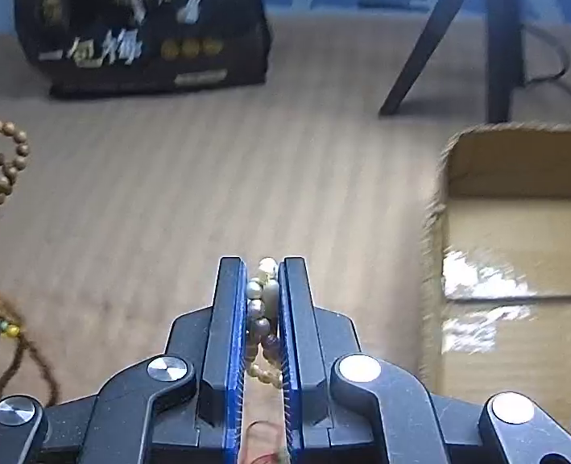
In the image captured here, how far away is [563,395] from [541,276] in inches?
2.99

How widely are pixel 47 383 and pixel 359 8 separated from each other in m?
0.461

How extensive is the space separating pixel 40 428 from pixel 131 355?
0.816ft

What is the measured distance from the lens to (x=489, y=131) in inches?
10.85

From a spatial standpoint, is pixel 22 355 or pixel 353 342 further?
pixel 22 355

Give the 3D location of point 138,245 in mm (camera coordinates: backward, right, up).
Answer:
(-348, -105, -11)

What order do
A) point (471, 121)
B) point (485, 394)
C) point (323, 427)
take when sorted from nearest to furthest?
1. point (323, 427)
2. point (485, 394)
3. point (471, 121)

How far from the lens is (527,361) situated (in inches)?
9.99

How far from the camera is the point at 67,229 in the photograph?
0.365 m

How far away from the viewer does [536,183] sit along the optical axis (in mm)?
299

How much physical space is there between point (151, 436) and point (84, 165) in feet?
1.231

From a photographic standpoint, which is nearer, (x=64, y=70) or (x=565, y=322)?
(x=565, y=322)

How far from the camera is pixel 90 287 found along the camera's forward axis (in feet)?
1.096

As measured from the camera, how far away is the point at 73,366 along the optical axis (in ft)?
0.989

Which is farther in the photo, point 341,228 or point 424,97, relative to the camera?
point 424,97

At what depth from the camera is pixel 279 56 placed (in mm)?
439

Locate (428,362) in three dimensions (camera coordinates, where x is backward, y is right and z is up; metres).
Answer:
(-0.214, 0.065, -0.061)

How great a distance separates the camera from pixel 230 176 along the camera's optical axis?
1.216 feet

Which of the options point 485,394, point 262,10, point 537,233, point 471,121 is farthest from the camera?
point 262,10

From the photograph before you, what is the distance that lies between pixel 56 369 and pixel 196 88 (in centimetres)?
26.9

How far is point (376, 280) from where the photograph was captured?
0.306m

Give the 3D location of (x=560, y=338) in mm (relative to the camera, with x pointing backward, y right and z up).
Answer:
(-256, 161, -69)

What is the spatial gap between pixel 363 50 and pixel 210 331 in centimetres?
38.7
